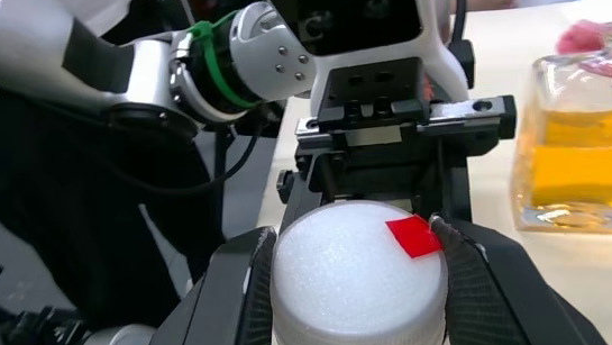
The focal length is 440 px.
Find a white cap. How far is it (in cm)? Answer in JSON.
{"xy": [358, 306], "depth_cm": 8.1}
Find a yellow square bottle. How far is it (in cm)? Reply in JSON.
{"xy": [593, 160], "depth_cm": 28.1}
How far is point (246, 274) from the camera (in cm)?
7.5
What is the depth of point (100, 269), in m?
0.731
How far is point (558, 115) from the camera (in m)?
0.271
